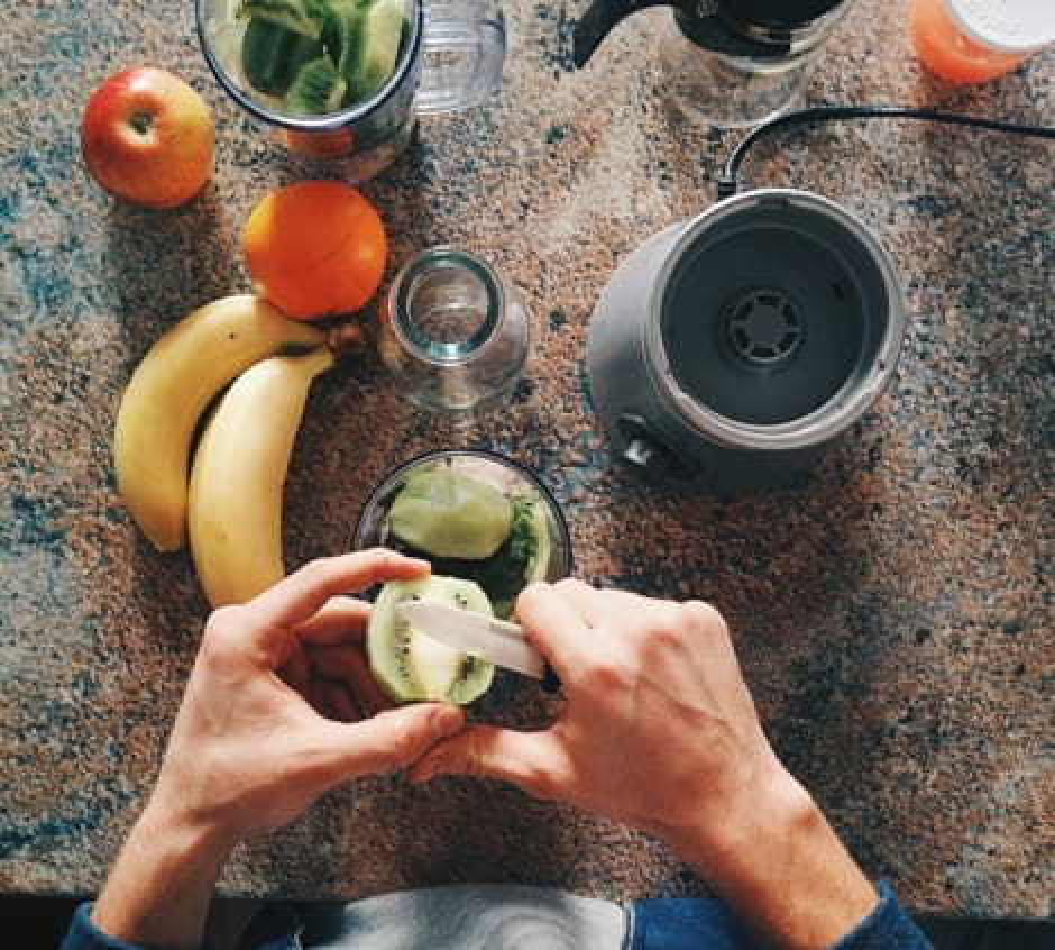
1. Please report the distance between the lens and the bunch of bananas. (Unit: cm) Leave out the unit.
87.6
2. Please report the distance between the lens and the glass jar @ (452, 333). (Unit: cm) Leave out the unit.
89.6
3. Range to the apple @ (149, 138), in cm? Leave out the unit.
87.7
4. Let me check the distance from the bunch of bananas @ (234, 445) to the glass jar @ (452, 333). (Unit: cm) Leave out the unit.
12.7
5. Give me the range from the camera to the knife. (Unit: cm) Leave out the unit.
79.3
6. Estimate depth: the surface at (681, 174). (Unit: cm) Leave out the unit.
92.4
